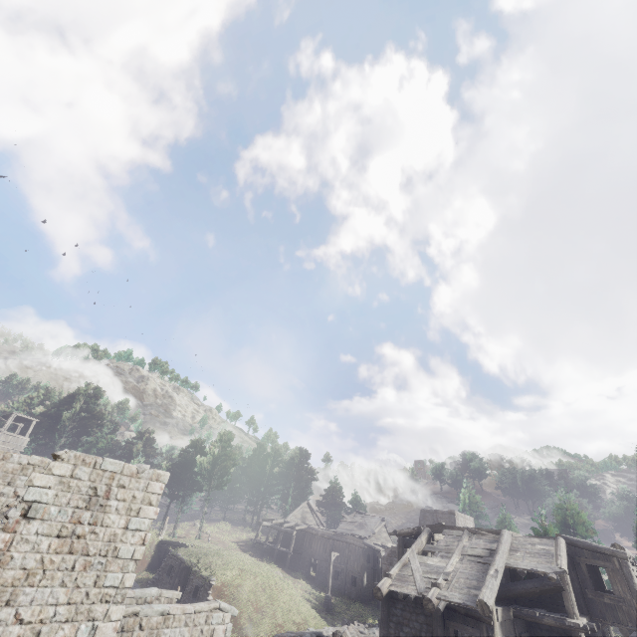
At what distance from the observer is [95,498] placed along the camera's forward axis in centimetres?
1135

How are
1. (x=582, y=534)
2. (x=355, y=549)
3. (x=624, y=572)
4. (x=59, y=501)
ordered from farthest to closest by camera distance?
(x=355, y=549) → (x=582, y=534) → (x=624, y=572) → (x=59, y=501)

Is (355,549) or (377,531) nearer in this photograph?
(355,549)

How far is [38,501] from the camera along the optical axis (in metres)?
10.2

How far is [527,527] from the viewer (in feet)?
252

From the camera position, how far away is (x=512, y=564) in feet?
49.0

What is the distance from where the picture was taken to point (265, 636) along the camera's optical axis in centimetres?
2252

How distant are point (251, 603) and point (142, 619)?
1489cm

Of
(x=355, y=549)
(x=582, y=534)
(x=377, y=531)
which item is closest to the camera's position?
(x=582, y=534)

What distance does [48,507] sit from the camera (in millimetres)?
10375

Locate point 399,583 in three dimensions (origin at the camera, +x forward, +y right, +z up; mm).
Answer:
(15453, 3936, -12870)

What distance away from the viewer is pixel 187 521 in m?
60.5

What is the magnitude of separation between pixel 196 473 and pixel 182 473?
191 centimetres

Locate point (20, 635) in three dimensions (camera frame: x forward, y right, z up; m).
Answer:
(9.17, -8.58, -9.13)

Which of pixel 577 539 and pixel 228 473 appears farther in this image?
pixel 228 473

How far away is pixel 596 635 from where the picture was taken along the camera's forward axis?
549 inches

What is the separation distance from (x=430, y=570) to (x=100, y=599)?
14.2 m

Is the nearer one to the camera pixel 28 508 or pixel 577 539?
pixel 28 508

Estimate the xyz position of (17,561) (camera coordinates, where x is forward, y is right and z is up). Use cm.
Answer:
(953, -901, -728)

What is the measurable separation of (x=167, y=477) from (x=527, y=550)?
17.5 meters

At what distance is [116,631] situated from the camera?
1075 centimetres

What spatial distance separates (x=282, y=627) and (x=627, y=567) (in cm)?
2239

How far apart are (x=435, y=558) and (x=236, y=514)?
72415 mm
